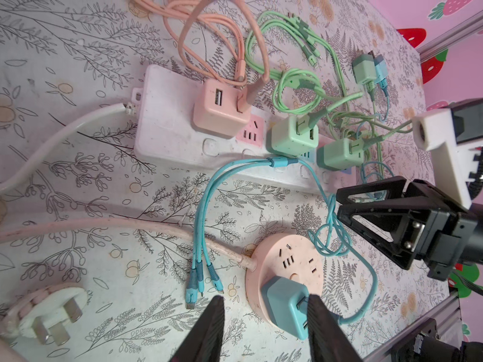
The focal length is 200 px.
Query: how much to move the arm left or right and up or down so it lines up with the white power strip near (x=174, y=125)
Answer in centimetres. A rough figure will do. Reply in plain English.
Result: The move is 8 cm left and 5 cm up.
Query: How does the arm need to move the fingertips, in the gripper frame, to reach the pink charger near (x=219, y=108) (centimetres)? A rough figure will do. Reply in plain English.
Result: 3 cm left, 7 cm up and 11 cm forward, gripper frame.
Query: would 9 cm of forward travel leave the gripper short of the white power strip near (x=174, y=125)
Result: Yes
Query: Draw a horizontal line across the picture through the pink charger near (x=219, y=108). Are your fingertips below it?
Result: Yes.
